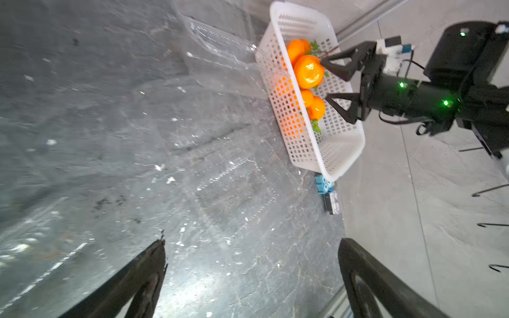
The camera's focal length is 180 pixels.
wrist frame vert delta from the gripper's centerline to the orange at (x=308, y=70) (centimetres): 6.2 up
the orange at (x=308, y=70) z-depth (centimetres): 39.5
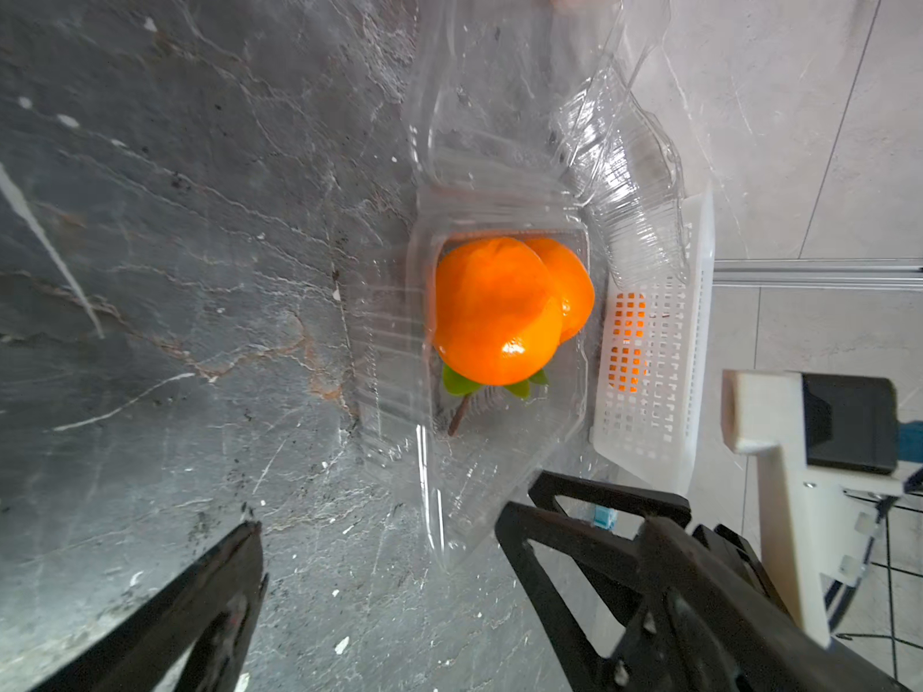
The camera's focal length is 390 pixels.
wrist frame vert delta from the gripper's centerline to the orange at (x=497, y=335) (centimetres): 1.3 up
the orange at (x=497, y=335) z-depth (centimetres): 16.3
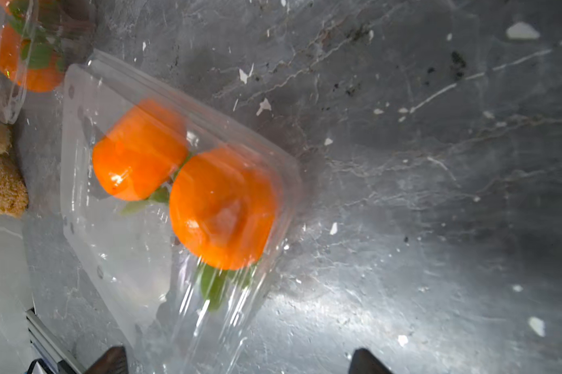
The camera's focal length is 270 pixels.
wrist frame vert delta from the gripper's centerline to the lid at (x=27, y=3) (centimetres): 12.7 up
the orange at (x=140, y=151) z-depth (centimetres): 16.0
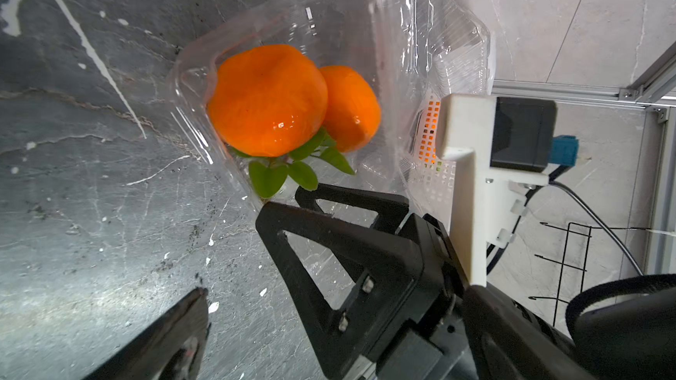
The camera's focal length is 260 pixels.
wrist frame vert delta from the gripper's centerline to the orange at (x=267, y=104) (centimetres): 5.3 up
the orange at (x=267, y=104) z-depth (centimetres): 12.6
